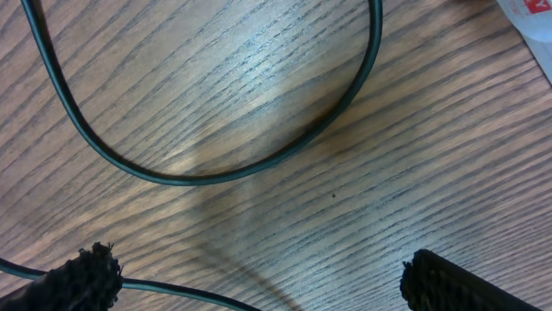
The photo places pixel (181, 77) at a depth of 140 millimeters.
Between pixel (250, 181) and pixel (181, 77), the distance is 61 millimeters.
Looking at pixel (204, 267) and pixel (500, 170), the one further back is pixel (204, 267).
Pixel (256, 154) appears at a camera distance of 147 millimeters.
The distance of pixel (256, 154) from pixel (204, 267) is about 73 millimeters.
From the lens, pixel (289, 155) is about 145 millimeters away.
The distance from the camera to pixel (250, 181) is 150 millimeters.
